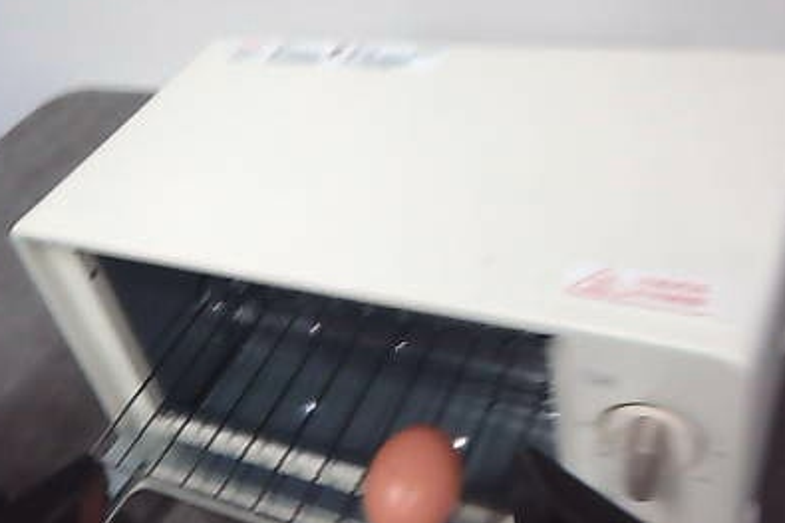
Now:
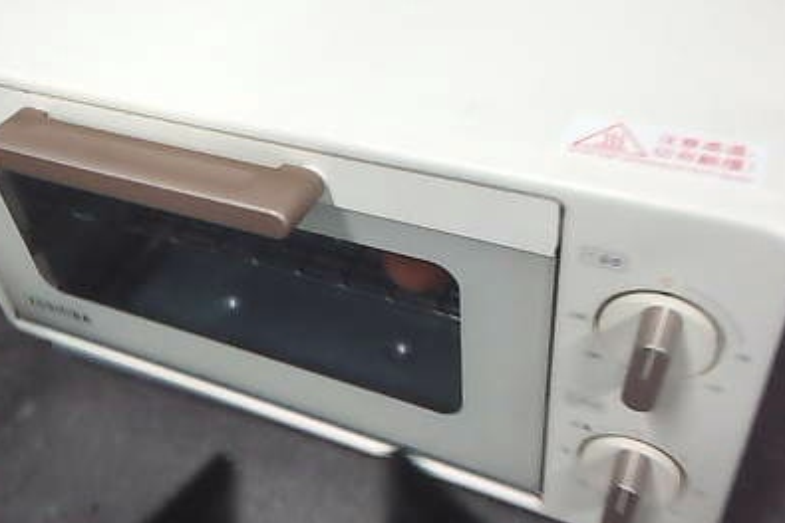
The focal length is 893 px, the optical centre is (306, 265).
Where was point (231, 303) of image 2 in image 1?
[310, 408]
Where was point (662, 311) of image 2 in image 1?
[648, 420]
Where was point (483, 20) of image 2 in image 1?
[497, 182]
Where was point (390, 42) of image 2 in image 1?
[423, 205]
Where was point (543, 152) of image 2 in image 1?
[544, 296]
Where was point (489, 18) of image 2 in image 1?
[502, 180]
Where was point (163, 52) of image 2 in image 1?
[245, 222]
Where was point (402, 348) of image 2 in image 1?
[457, 447]
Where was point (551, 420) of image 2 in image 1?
hidden
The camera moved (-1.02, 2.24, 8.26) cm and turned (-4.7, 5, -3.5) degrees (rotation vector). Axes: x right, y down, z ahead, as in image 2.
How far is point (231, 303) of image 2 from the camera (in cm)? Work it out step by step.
In image 1: (310, 408)
Lens distortion: small
Corrected for the turn = (310, 408) rotated by (4.7, -5, 3.5) degrees = (226, 332)
Shift in y = 332 - 303 = 29 px
Pixels from centre = 332 - 265 = 67 px
Depth = (focal length × move down - pixels from centre × move ahead) / shift = (893 × 2.24 - 67 × 8.26) / 29 = (2000.32 - 553.42) / 29 = 1446.9 / 29 = 49.9 cm
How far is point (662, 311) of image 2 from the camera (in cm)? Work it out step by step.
In image 1: (648, 420)
Lens distortion: small
Corrected for the turn = (648, 420) rotated by (4.7, -5, 3.5) degrees = (551, 360)
Shift in x = 551 - 662 = -111 px
Pixels from centre = 551 - 306 = 245 px
Depth = (focal length × move right - pixels from centre × move ahead) / shift = (893 × (-1.02) - 245 × 8.26) / (-111) = (-910.86 - 2023.7) / (-111) = -2934.56 / (-111) = 26.4 cm
